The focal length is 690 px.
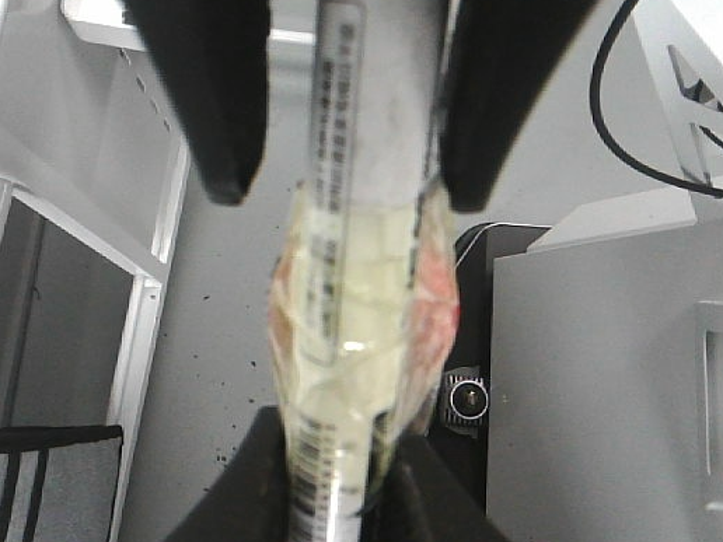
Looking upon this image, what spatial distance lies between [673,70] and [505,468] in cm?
50.9

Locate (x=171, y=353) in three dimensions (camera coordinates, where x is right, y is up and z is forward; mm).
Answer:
(-284, -123, 1024)

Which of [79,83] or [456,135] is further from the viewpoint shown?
[79,83]

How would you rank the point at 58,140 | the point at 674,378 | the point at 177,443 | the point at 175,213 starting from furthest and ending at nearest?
the point at 177,443 > the point at 175,213 > the point at 674,378 > the point at 58,140

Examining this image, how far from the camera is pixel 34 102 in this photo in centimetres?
38.8

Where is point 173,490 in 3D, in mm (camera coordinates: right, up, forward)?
(-269, -313, 982)

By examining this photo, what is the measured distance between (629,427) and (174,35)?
60.0 cm

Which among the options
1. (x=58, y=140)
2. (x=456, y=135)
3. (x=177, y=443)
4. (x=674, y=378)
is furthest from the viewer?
(x=177, y=443)

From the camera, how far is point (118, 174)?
0.53 m

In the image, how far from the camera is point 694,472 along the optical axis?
0.52 m

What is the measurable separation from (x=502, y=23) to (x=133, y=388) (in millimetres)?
624

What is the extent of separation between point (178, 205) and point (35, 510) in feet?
1.09

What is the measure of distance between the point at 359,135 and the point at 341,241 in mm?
13

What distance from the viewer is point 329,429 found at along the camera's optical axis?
0.295 ft

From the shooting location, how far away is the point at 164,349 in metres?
1.02

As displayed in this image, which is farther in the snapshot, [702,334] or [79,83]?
[702,334]

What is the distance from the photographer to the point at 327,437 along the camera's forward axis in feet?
0.30

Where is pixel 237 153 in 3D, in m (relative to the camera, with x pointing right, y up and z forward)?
(-0.014, 0.014, 0.079)

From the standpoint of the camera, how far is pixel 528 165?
1.13 m

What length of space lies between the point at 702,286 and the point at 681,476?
142 mm

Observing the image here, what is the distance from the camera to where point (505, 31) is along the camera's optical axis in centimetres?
6.6

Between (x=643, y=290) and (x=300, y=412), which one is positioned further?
(x=643, y=290)

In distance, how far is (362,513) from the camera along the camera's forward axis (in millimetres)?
98
